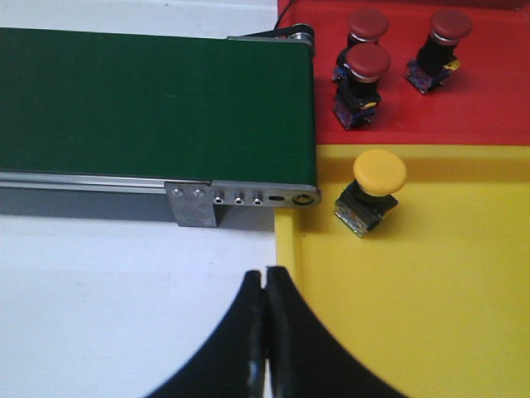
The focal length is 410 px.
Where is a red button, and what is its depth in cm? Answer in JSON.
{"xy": [451, 24], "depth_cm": 37.1}
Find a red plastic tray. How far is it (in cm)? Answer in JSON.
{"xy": [481, 107], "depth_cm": 42.4}
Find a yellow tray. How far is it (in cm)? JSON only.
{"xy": [424, 298], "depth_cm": 31.9}
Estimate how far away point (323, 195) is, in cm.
36.7
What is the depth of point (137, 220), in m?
0.352
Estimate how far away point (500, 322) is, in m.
0.309
